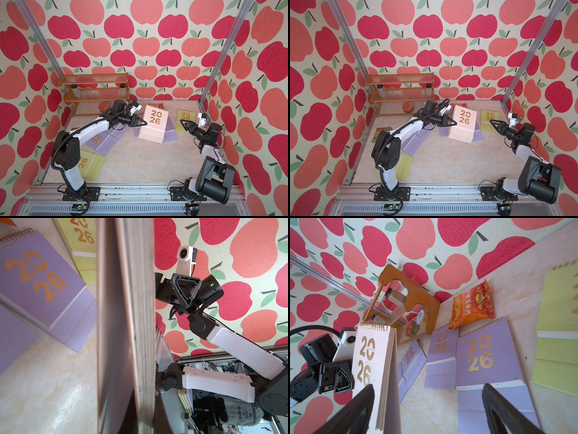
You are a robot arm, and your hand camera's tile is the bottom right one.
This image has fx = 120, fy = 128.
the orange snack packet at (472, 305) lateral side relative to the gripper: Right
range to the peach calendar at (373, 356): 0.20 m
the peach calendar at (373, 356) sideways distance from gripper: Left: 0.09 m
